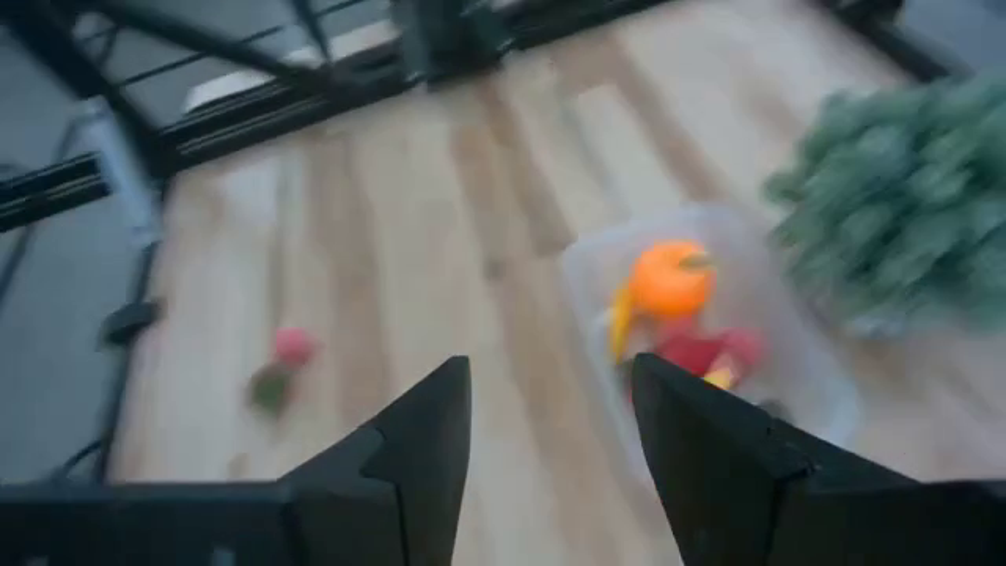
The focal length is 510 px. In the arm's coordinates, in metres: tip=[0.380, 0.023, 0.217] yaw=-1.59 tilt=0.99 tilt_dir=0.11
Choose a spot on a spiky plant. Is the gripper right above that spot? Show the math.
Spiky plant: pixel (888, 189)
Going straight down, the gripper lands at: (596, 546)
Error right in the image ~ 0.161 m
Error up in the image ~ 0.138 m
Image right, in the arm's axes = (cos(yaw), sin(yaw)) = (cos(-1.59), sin(-1.59)) = (-0.019, -1.000)
Image up, in the arm's axes = (-sin(yaw), cos(yaw)) = (1.000, -0.019)
Move = error right * image right + error up * image up = 0.161 * (-0.019, -1.000) + 0.138 * (1.000, -0.019) = (0.135, -0.164) m
Target = tip + move = (0.380, 0.023) + (0.135, -0.164) = (0.515, -0.141) m
Distance to move = sqrt(0.135**2 + (-0.164)**2) = 0.212 m
Lined up (within 0.02 m)? 0.212 >= 0.02, so no
